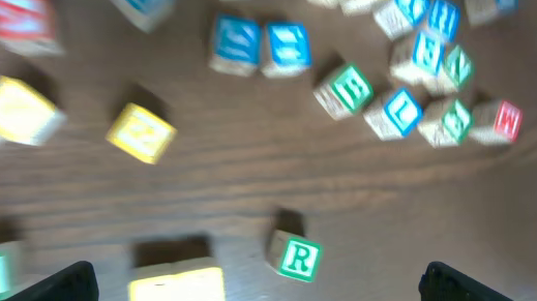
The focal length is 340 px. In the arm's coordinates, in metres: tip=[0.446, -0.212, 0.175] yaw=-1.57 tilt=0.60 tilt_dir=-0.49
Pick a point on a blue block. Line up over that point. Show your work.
Blue block: at (238, 31)
Where the gripper would land: (185, 219)
Gap right in the image ≈ 0.031 m
Gap up in the image ≈ 0.140 m
Image right, in the arm's axes = (cos(yaw), sin(yaw)) = (cos(-1.57), sin(-1.57)) = (0.001, -1.000)
Image up, in the arm's axes = (-sin(yaw), cos(yaw)) = (1.000, 0.001)
Move = gap right × image right + gap up × image up = 0.031 × (0.001, -1.000) + 0.140 × (1.000, 0.001) = (0.140, -0.031) m
New position = tip + move = (0.446, -0.212) + (0.140, -0.031) = (0.586, -0.243) m
Length of the move = √(0.140² + (-0.031)²) = 0.143 m
Lined up before the move (within 0.02 m)? 0.143 ≥ 0.02, so no
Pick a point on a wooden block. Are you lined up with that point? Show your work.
Wooden block: at (142, 134)
Where the gripper would land: (185, 219)
Gap right in the image ≈ -0.033 m
Gap up in the image ≈ 0.060 m
Image right, in the arm's axes = (cos(yaw), sin(yaw)) = (cos(-1.57), sin(-1.57)) = (0.001, -1.000)
Image up, in the arm's axes = (-sin(yaw), cos(yaw)) = (1.000, 0.001)
Move = gap right × image right + gap up × image up = -0.033 × (0.001, -1.000) + 0.060 × (1.000, 0.001) = (0.060, 0.033) m
New position = tip + move = (0.446, -0.212) + (0.060, 0.033) = (0.506, -0.179) m
Length of the move = √(0.060² + 0.033²) = 0.068 m
Lined up (within 0.02 m)? 0.068 ≥ 0.02, so no
